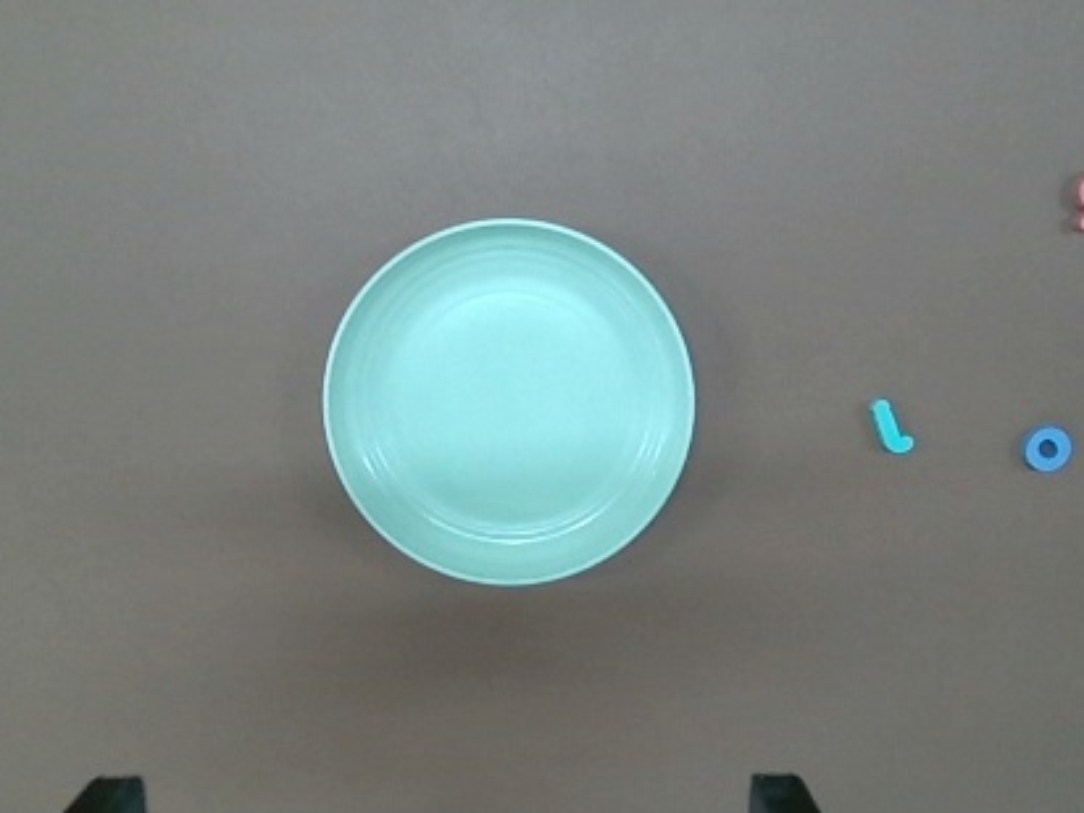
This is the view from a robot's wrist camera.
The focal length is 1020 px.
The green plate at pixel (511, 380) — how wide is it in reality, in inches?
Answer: 7.8 in
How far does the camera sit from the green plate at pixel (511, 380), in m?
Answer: 0.563 m or so.
